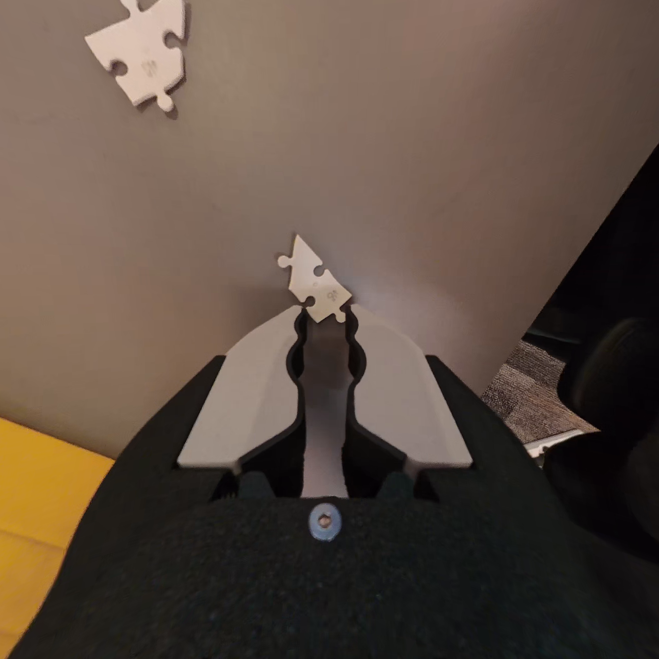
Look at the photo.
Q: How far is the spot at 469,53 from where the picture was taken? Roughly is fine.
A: approximately 12cm
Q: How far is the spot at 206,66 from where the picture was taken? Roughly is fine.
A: approximately 11cm
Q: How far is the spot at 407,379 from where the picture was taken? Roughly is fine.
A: approximately 8cm
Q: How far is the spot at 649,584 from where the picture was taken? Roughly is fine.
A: approximately 14cm
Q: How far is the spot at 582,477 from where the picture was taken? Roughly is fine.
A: approximately 17cm
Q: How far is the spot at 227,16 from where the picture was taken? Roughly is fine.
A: approximately 11cm
